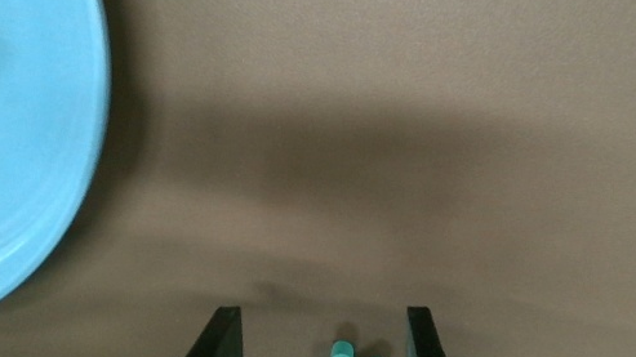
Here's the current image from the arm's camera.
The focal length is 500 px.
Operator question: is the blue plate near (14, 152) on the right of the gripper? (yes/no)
no
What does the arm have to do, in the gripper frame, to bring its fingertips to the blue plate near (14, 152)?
left 10.4 cm, then up 5.9 cm, then forward 0.8 cm
